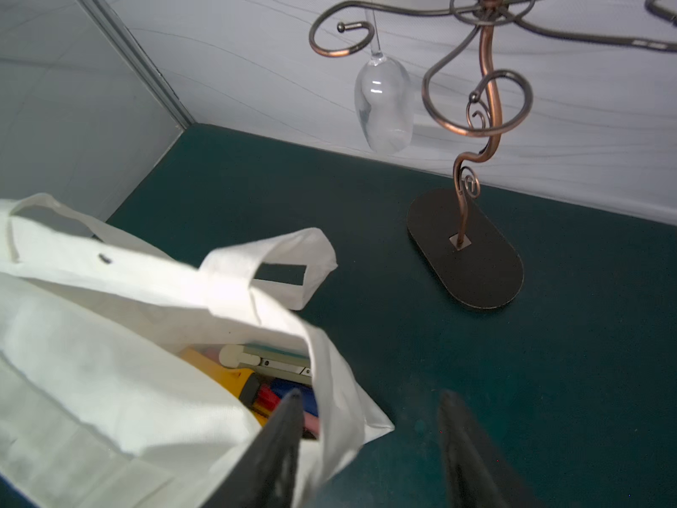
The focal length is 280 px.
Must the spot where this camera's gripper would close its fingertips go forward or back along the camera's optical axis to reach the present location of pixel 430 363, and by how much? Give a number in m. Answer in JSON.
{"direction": "forward", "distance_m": 0.292}

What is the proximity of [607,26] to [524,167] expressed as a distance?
197 millimetres

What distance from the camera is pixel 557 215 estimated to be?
443 mm

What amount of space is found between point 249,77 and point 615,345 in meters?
0.74

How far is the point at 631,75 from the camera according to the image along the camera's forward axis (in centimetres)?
30.6

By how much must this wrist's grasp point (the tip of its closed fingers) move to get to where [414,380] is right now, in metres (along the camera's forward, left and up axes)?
(0.288, -0.097, -0.111)

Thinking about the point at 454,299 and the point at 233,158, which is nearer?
the point at 454,299

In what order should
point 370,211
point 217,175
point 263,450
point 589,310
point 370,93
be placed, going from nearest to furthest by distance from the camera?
point 263,450, point 370,93, point 589,310, point 370,211, point 217,175

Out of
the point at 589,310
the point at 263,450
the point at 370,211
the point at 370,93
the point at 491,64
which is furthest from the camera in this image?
the point at 370,211

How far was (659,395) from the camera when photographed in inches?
12.23

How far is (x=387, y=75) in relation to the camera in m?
0.31

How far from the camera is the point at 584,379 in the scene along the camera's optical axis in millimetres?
336

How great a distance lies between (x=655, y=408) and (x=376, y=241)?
0.41 metres

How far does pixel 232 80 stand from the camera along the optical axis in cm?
61.5

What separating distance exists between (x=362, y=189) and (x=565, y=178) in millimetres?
349

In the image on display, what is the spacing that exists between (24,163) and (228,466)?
0.76 m

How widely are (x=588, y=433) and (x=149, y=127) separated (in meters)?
0.97

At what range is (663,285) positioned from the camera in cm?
36.1

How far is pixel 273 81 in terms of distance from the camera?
1.864ft

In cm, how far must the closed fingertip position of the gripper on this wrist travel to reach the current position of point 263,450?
3.3

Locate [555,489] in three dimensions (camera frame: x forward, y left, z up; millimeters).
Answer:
(298, -241, -243)

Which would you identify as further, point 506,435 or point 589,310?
point 589,310

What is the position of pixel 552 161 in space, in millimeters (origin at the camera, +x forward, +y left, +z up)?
(429, -345, 138)

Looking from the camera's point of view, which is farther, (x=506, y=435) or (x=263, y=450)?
(x=506, y=435)

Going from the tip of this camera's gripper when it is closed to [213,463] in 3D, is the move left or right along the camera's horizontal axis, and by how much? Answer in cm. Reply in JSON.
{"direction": "left", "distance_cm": 8.1}

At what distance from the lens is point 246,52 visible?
0.54 meters

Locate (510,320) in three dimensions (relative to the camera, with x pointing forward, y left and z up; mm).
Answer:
(387, -246, -88)
